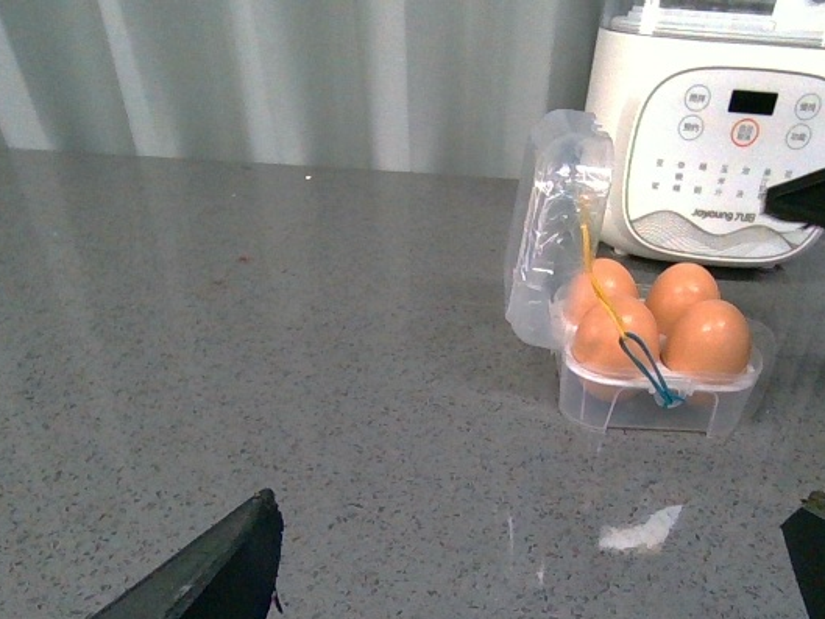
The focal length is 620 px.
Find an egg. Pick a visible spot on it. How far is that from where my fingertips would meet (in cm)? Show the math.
Where the fingertips would meet: at (532, 514), depth ≈ 10.2 cm
Egg: at (708, 343), depth ≈ 30.0 cm
Ahead = object depth − fingertip depth = 30.0 − 10.2 = 19.8 cm
Right of the fingertips ≈ 10.2 cm
Down from the fingertips ≈ -4.1 cm
Distance = √(ahead² + right² + down²) = √(19.8² + 10.2² + (-4.1)²) = 22.6 cm
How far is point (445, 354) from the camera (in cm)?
37.9
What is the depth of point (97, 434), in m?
0.298
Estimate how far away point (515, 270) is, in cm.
28.8
